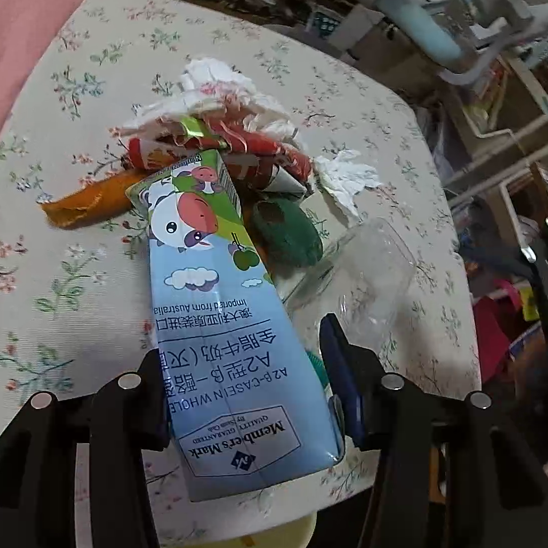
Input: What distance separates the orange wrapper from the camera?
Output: Roughly 14 centimetres.
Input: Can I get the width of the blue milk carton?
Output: Roughly 4 centimetres.
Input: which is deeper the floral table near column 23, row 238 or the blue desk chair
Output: The blue desk chair.
